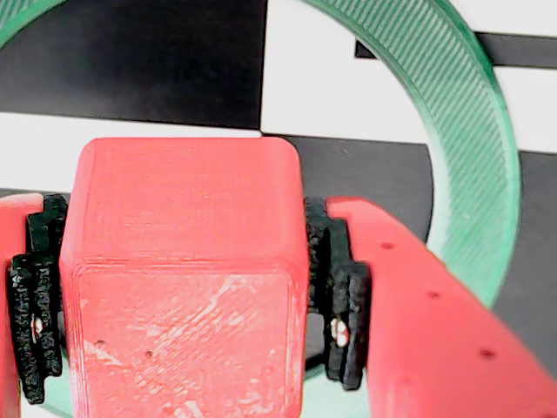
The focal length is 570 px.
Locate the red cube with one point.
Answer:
(183, 279)

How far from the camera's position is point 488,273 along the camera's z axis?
0.067m

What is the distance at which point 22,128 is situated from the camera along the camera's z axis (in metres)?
0.063

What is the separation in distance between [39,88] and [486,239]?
5.4 centimetres

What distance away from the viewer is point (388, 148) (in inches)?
2.45

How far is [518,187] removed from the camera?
0.207 feet

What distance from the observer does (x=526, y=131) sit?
6.1cm

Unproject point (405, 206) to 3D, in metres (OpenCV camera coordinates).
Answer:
(0.012, 0.000, 0.065)

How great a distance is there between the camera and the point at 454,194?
64 millimetres

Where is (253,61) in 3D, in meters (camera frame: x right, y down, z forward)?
(-0.005, -0.015, 0.059)

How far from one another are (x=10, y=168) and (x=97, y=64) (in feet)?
0.056

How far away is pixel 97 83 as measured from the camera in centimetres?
6.1

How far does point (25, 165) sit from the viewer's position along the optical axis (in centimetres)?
6.5

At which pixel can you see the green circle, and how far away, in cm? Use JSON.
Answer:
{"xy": [475, 139], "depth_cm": 6.1}
